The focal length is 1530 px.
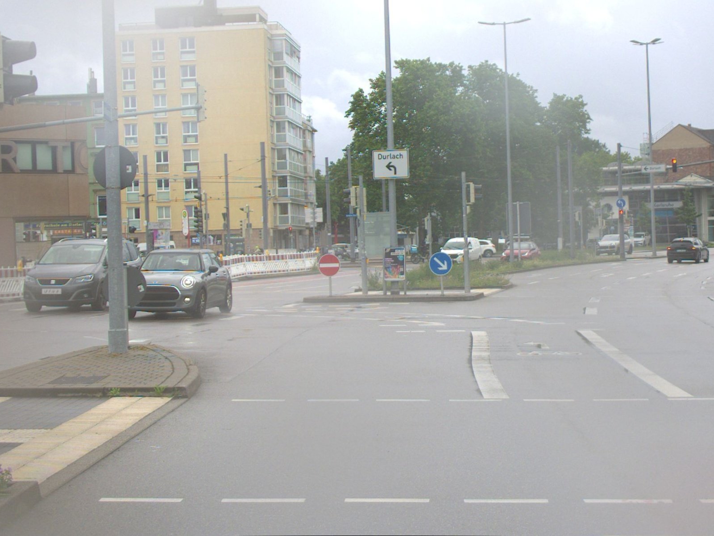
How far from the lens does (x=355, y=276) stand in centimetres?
4025

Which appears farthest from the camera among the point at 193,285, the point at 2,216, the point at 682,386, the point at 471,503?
the point at 2,216

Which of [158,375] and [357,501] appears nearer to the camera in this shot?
[357,501]

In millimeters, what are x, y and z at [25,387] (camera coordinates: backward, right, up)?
(-15362, -3330, -1191)

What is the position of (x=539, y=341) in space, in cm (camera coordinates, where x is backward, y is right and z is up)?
(-2345, 280, -113)

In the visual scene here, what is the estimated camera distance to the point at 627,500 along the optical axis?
923cm

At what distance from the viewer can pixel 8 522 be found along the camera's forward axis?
27.1 ft

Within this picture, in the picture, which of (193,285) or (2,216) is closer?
(193,285)

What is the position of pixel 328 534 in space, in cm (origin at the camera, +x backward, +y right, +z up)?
(-816, -15, -141)

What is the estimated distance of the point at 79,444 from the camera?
1175cm

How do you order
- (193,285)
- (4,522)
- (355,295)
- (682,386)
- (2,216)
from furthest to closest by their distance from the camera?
(2,216) > (355,295) > (193,285) > (682,386) > (4,522)

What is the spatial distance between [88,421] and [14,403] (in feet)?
5.96

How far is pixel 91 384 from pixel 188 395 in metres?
1.21

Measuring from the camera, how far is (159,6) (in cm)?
1224

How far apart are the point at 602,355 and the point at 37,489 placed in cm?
1277

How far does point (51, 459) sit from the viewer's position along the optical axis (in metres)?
11.0

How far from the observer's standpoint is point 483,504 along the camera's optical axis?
9082 mm

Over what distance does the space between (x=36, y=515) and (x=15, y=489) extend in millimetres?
191

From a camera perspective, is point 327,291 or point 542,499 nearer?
point 542,499

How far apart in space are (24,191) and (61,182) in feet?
5.89

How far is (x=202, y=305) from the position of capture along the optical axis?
31.9m

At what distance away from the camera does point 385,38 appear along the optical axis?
4022 centimetres

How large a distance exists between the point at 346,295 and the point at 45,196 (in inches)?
1075
